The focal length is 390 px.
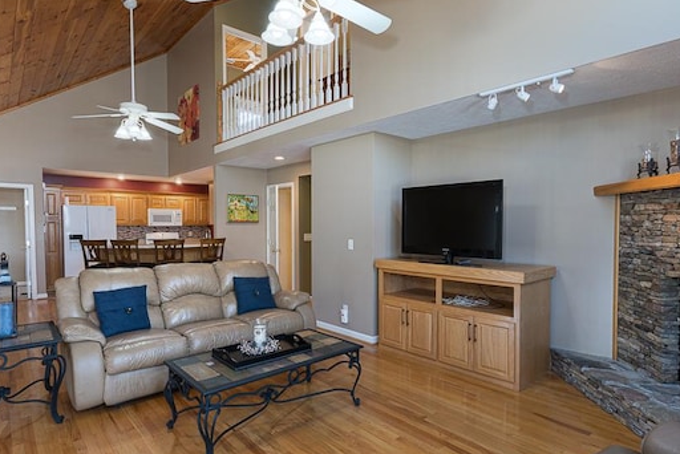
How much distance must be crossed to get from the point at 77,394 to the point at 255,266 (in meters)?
1.98

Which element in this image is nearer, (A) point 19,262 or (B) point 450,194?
(B) point 450,194

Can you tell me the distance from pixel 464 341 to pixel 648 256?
1631 mm

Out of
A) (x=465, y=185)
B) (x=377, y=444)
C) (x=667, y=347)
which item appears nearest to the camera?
(x=377, y=444)

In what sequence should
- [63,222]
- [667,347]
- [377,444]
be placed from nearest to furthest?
[377,444], [667,347], [63,222]

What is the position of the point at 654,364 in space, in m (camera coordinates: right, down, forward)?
(2.43, 1.07, 3.00)

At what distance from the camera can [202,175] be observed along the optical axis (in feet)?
27.0

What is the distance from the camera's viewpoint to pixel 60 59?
19.2ft

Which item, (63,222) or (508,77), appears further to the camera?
(63,222)

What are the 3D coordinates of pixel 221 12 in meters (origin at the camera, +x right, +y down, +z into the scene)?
(-2.05, -3.70, 6.96)

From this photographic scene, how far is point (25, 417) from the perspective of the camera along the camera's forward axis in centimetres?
281

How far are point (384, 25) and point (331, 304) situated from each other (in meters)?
3.33

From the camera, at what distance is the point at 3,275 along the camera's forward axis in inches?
114

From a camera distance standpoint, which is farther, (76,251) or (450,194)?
(76,251)

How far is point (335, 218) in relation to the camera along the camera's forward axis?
195 inches

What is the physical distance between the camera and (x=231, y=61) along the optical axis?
24.5 ft

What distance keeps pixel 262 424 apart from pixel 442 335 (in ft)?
6.24

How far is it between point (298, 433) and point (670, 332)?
2873mm

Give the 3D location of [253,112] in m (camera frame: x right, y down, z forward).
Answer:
(-1.31, -1.73, 6.04)

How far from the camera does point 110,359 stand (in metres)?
2.84

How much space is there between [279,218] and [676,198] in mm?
5767

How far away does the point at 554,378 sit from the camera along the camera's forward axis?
11.6ft

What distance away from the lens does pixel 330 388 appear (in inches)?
130
